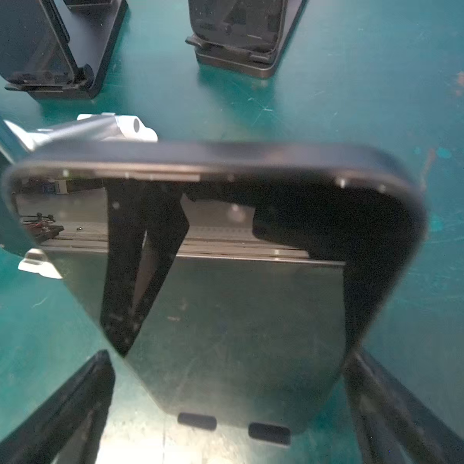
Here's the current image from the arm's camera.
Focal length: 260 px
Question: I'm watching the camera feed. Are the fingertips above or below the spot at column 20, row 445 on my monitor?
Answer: In the photo, the fingertips are above the spot at column 20, row 445.

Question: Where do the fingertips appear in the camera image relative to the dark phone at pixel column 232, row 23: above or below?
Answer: The fingertips appear below the dark phone at pixel column 232, row 23 in the camera image.

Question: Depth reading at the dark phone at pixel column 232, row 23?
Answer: About 187 mm.

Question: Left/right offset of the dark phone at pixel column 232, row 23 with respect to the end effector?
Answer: I'd say 8 mm right.

